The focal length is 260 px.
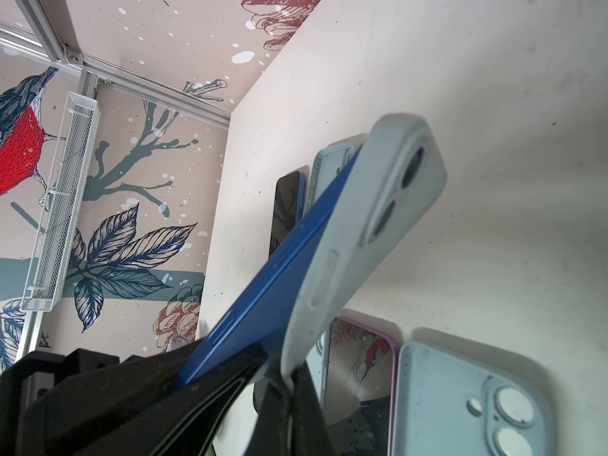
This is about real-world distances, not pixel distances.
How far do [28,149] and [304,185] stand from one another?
2.319 feet

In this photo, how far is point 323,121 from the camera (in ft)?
1.040

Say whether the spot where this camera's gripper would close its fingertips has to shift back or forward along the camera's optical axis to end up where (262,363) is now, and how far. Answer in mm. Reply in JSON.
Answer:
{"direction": "forward", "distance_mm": 27}

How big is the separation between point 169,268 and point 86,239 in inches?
8.44

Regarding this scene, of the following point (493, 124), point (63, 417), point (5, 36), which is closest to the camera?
point (63, 417)

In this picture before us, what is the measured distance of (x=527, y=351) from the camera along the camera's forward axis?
0.133 metres

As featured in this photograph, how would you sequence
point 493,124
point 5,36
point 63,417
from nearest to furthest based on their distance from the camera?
point 63,417, point 493,124, point 5,36

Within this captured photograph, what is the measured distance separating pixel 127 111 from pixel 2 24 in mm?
261

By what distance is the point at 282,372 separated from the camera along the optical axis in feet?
0.269

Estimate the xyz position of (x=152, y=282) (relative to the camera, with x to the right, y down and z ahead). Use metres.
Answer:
(-0.437, 0.146, 0.715)

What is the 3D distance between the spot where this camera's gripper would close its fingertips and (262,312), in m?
0.021

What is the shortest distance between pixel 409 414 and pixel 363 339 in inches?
2.01

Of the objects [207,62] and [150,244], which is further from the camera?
[150,244]

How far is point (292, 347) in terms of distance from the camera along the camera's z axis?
3.16 inches

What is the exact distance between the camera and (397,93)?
0.741 feet

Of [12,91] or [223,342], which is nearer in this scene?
[223,342]

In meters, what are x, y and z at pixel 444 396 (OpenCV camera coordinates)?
(0.083, 0.094, 0.158)

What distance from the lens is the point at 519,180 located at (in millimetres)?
146

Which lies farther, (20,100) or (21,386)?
(20,100)

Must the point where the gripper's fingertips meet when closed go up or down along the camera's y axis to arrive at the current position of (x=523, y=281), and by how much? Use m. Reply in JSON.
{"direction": "up", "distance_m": 0.024}

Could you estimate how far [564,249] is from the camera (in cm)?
12.8

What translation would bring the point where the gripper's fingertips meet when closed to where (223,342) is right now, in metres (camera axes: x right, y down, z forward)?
(-0.026, -0.007, 0.005)

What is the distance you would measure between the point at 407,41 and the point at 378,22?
5.8 cm

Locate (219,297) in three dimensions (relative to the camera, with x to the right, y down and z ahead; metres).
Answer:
(-0.192, 0.146, 0.572)

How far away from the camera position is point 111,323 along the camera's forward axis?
0.666 m

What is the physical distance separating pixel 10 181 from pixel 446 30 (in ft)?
2.841

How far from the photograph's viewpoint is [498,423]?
13.7 centimetres
